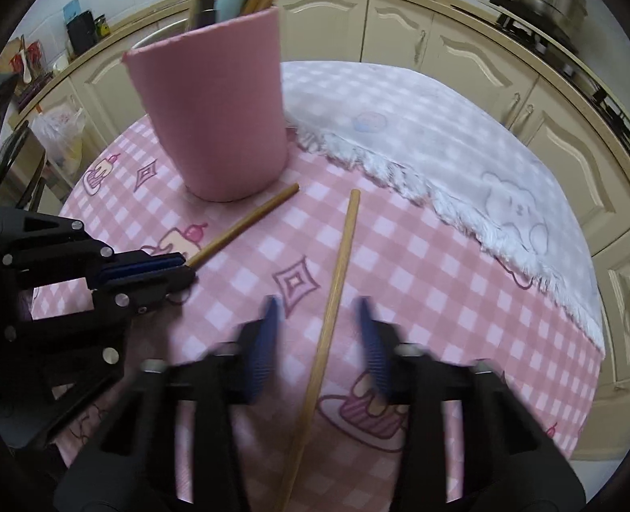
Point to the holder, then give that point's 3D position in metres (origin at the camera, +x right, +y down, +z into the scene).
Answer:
(212, 111), at (-0.046, -0.064, 0.090)

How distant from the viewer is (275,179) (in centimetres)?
15.7

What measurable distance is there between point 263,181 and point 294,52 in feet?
3.382

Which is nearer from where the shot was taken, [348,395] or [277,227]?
[348,395]

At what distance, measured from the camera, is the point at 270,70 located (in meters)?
0.093

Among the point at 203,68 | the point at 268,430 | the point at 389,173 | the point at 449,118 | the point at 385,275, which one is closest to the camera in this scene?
the point at 203,68

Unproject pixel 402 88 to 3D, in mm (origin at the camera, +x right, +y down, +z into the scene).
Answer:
(93, -178, 209)

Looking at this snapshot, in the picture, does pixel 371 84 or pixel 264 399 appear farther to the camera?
pixel 371 84

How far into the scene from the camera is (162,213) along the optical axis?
148mm

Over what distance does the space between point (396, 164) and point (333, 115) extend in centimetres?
7.2

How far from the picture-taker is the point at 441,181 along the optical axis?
0.156 m

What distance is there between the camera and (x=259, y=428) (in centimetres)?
10.0

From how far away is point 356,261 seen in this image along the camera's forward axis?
13.6 cm

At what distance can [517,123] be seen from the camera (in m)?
0.402

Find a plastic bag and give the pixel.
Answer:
(59,127)

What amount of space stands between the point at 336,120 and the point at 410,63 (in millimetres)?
820

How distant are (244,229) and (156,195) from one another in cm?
8.3

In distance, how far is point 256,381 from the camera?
0.073 meters

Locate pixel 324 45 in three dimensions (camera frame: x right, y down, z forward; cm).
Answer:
(3.5, -90.9, 79.0)
